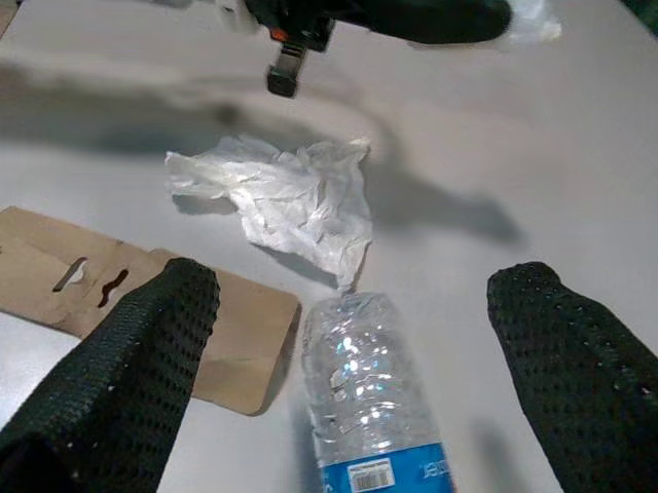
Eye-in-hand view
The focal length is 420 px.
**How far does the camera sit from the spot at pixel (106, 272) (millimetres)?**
198

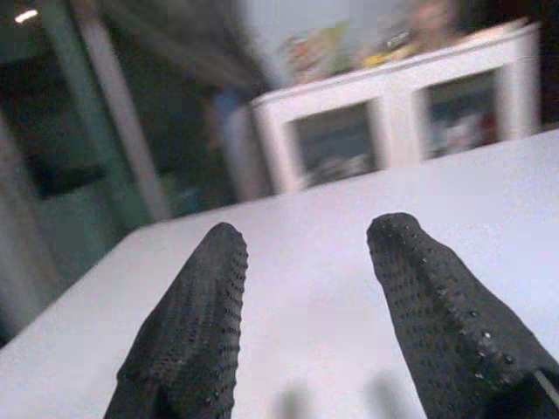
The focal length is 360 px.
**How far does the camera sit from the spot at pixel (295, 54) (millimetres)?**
1051

